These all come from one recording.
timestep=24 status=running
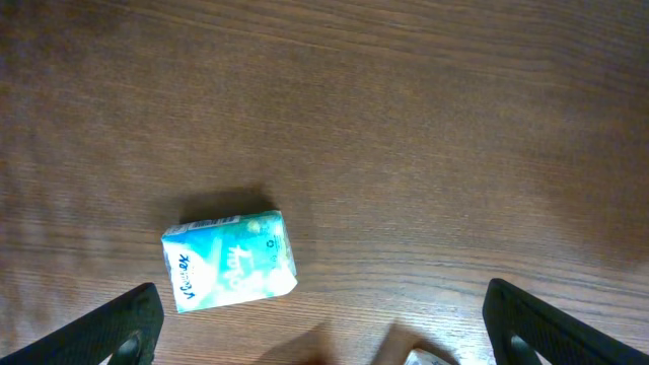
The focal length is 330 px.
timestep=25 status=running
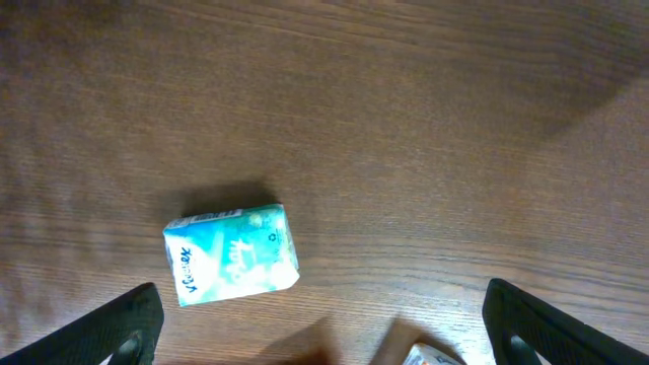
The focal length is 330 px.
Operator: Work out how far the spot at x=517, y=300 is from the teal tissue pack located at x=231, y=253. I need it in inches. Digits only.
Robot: 6.2
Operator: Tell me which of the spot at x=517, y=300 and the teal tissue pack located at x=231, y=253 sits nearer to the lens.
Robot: spot at x=517, y=300
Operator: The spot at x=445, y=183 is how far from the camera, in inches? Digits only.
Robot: 9.2
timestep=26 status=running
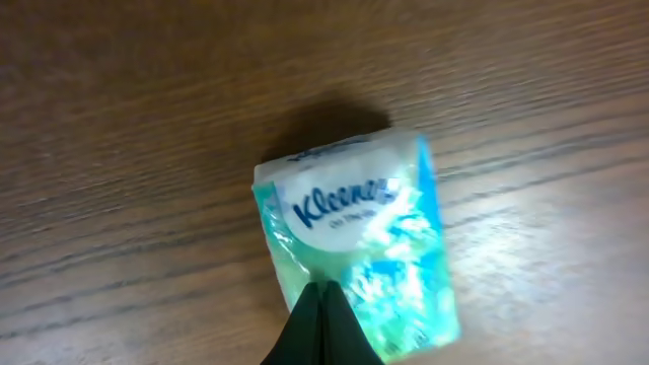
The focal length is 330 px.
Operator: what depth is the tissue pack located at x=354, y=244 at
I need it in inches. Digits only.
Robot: 3.7
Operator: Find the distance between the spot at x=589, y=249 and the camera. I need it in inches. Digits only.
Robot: 5.7
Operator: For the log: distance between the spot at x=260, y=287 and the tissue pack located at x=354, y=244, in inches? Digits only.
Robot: 2.0
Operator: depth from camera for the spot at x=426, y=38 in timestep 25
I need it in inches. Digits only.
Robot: 8.7
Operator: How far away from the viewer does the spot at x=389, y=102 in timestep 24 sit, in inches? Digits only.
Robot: 8.9
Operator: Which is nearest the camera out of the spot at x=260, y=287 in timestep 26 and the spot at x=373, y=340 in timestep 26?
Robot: spot at x=373, y=340 in timestep 26
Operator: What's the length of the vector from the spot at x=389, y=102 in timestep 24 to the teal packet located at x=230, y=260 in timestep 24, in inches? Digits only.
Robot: 5.8
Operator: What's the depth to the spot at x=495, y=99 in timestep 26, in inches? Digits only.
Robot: 4.7
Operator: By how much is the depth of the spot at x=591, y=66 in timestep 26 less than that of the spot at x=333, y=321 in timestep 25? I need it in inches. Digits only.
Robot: 4.6
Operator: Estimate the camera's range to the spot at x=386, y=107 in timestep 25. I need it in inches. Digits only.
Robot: 8.8
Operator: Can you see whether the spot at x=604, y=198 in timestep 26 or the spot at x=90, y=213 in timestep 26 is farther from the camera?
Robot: spot at x=604, y=198 in timestep 26
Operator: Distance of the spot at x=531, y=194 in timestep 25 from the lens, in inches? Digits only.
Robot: 9.4
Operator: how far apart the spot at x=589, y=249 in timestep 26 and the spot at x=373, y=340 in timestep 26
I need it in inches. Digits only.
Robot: 4.5
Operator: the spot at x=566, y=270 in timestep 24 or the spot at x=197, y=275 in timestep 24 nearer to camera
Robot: spot at x=197, y=275 in timestep 24
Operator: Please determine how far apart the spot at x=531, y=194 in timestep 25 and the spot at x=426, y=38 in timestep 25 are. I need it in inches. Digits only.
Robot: 5.3
